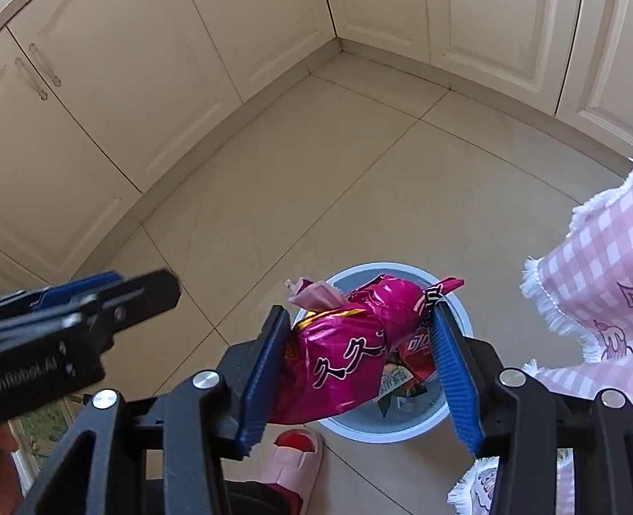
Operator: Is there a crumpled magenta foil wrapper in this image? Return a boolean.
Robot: True
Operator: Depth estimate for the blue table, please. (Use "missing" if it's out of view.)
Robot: missing
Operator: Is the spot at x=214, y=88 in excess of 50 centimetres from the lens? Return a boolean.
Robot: True
